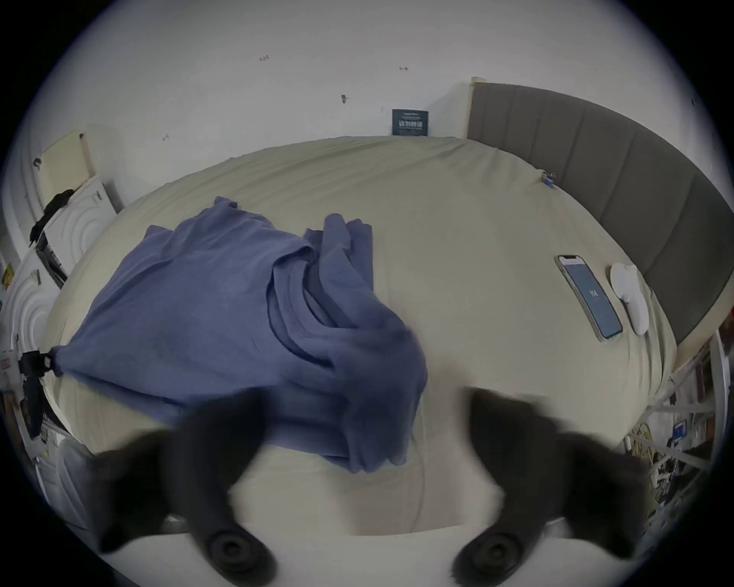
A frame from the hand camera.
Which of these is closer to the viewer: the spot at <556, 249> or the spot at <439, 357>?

It looks like the spot at <439, 357> is nearer.

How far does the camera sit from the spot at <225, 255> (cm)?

Depth: 23.9 centimeters.

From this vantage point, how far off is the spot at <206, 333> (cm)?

Around 21.2 centimeters.

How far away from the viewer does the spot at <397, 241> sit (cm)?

The spot at <397, 241> sits about 25.5 centimeters away.

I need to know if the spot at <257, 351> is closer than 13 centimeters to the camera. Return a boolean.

False

